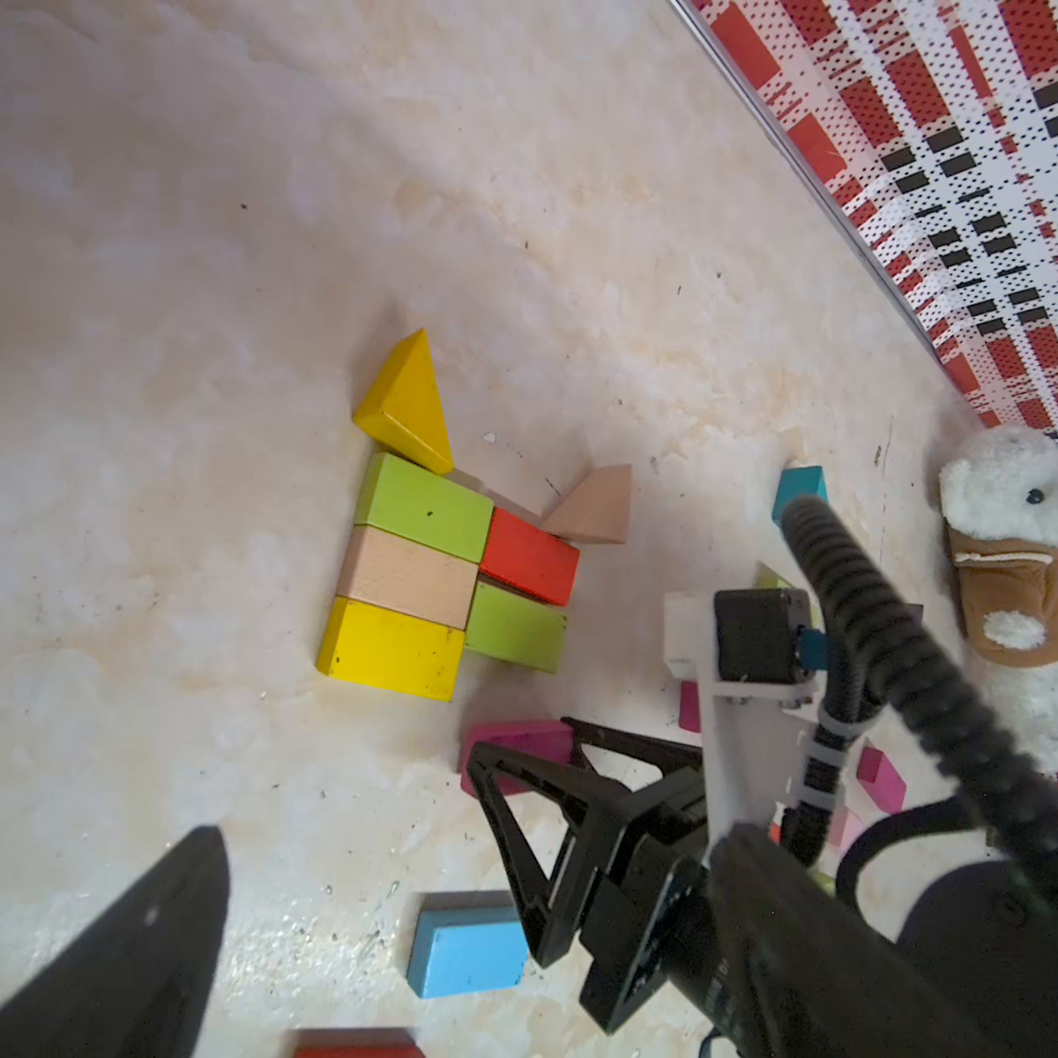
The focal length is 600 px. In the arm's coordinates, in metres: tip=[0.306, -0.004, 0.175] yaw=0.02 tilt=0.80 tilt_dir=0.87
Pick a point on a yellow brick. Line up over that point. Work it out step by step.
Yellow brick: at (394, 651)
Spot straight below the gripper: (232, 701)
Gap right in the picture ≈ 0.062 m
Gap up in the picture ≈ 0.016 m
Picture right, in the arm's axes = (cos(yaw), sin(yaw)) = (cos(0.02), sin(0.02)) = (1.000, 0.020)
Picture up, in the arm's axes = (-sin(yaw), cos(yaw)) = (-0.020, 1.000)
Move = gap right × picture right + gap up × picture up = 0.062 × (1.000, 0.020) + 0.016 × (-0.020, 1.000) = (0.062, 0.017) m
New position = tip + move = (0.306, -0.004) + (0.062, 0.017) = (0.368, 0.013) m
Length of the move = √(0.062² + 0.017²) = 0.064 m
Lined up to begin with (within 0.02 m)? 0.064 ≥ 0.02, so no
